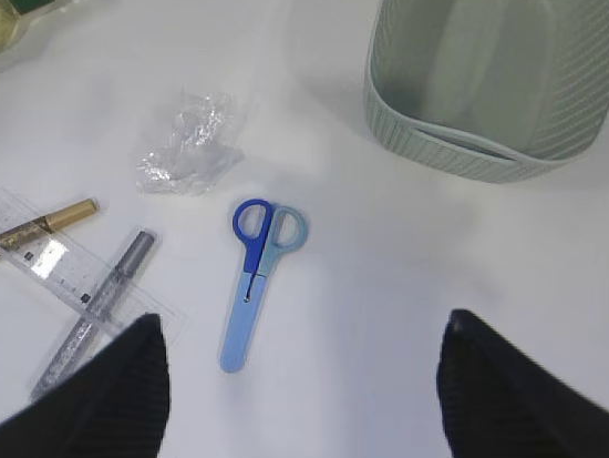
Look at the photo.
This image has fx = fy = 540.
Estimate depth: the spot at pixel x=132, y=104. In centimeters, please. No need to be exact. 42 centimeters
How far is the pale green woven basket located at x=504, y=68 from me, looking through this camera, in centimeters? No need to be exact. 43 centimeters
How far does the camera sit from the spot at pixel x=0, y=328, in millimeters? 386 millimeters
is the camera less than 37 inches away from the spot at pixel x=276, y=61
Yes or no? yes
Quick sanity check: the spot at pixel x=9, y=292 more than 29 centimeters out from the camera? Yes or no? yes
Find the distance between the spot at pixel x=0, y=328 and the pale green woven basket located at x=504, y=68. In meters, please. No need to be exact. 0.42 meters
